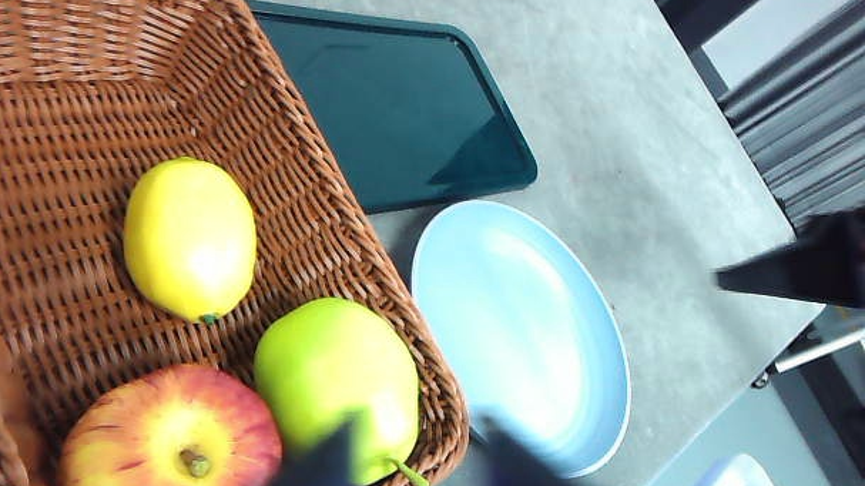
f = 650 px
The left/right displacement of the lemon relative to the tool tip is 10 cm to the left.
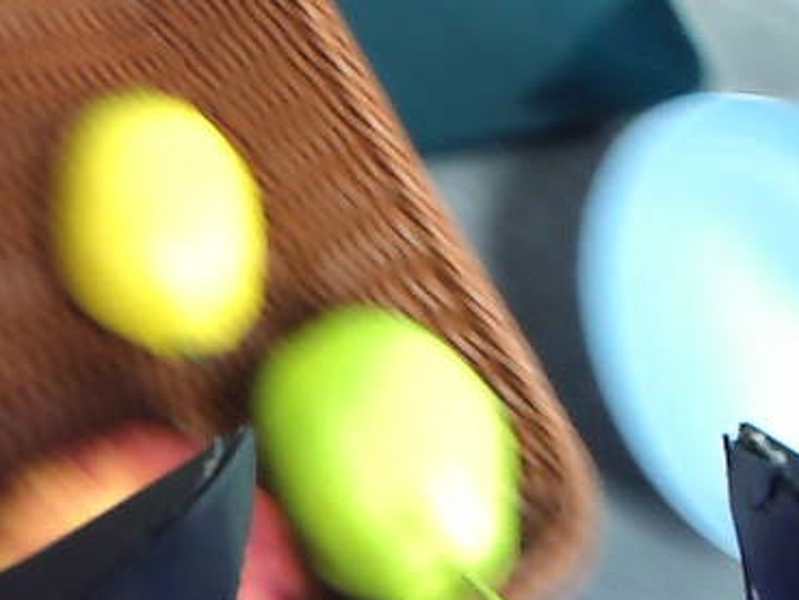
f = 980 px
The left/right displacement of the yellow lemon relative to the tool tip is 9 cm to the left.
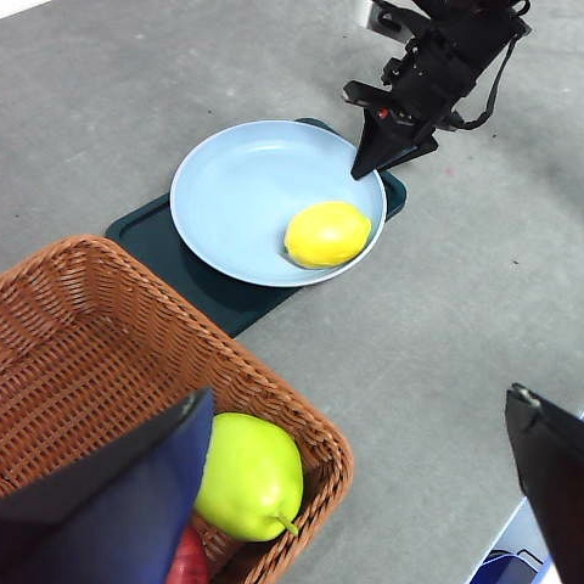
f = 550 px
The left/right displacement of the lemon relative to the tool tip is 3 cm to the left.
